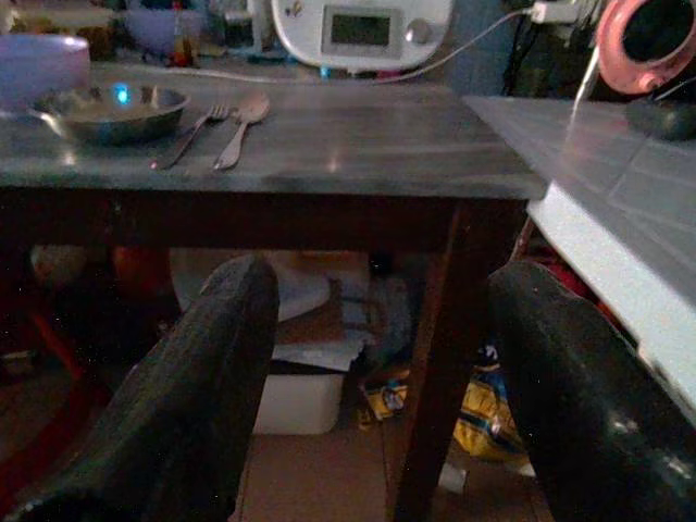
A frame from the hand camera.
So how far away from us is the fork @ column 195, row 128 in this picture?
43.7 cm.
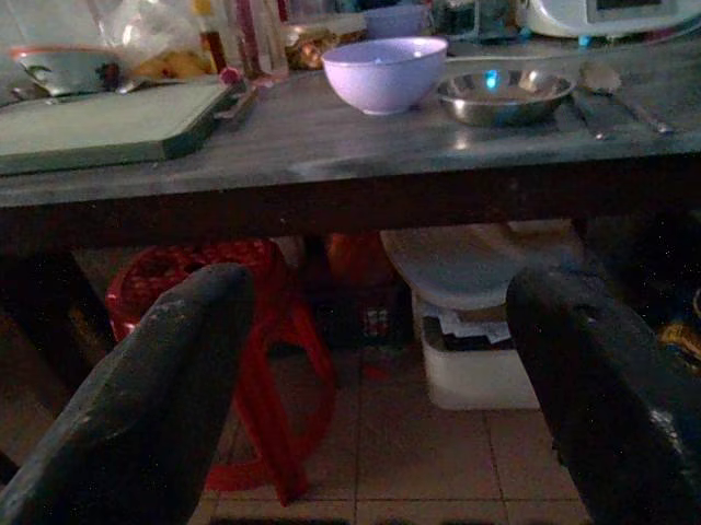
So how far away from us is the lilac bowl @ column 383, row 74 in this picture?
44.7 cm.
